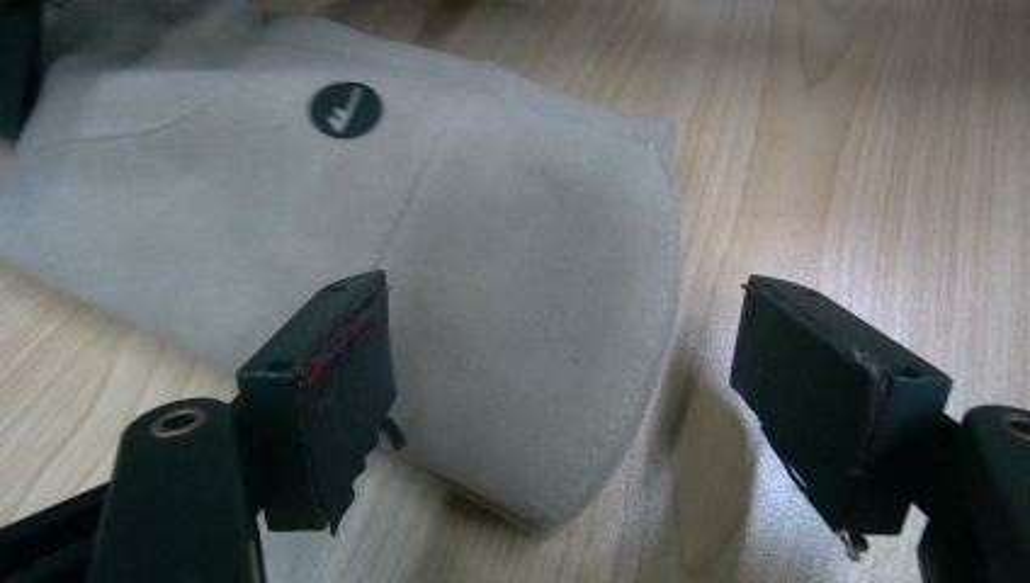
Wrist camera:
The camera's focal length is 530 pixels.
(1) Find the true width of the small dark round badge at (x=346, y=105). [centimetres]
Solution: 1.4 cm.
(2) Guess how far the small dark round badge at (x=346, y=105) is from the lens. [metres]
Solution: 0.108 m.
